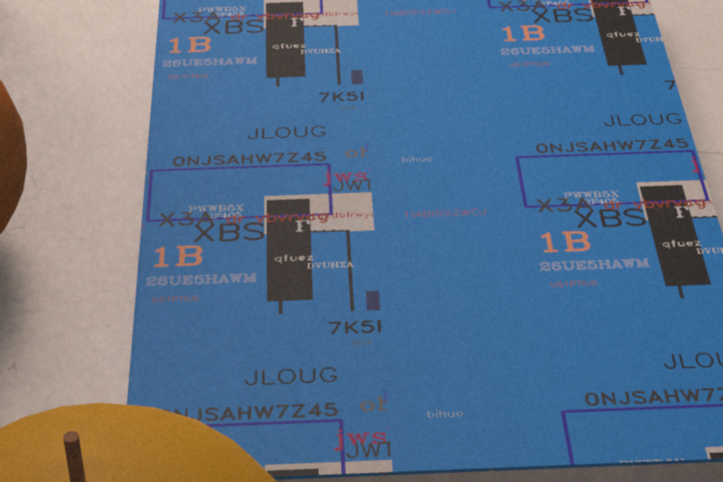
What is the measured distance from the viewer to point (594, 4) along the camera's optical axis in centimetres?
52.5

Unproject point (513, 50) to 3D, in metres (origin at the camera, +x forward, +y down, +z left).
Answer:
(0.507, -0.052, -0.041)

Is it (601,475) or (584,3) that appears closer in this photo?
(601,475)

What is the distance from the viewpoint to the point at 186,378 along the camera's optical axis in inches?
16.03

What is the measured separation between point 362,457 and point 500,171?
10.5 centimetres

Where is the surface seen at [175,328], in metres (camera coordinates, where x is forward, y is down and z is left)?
(0.420, 0.020, 0.042)

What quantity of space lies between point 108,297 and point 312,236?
0.052 metres

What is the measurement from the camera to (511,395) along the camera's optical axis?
40.1cm

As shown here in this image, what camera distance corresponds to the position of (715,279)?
431mm

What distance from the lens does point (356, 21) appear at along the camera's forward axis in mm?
520

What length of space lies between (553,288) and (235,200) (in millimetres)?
83

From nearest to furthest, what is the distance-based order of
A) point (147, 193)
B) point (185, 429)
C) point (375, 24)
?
1. point (185, 429)
2. point (147, 193)
3. point (375, 24)

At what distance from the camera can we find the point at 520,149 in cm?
47.1

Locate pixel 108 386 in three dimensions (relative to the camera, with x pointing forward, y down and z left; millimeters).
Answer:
(427, 33, 58)

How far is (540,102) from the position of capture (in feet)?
1.600

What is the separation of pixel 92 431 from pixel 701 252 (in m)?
0.179

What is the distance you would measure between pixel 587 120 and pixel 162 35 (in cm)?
12.1

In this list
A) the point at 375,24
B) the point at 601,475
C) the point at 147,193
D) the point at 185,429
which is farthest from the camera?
the point at 375,24

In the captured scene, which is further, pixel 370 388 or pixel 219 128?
pixel 219 128

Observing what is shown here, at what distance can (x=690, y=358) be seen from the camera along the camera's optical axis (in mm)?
410

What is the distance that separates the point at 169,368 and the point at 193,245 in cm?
4.3

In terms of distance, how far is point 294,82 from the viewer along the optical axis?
496mm

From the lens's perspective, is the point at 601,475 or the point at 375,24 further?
the point at 375,24
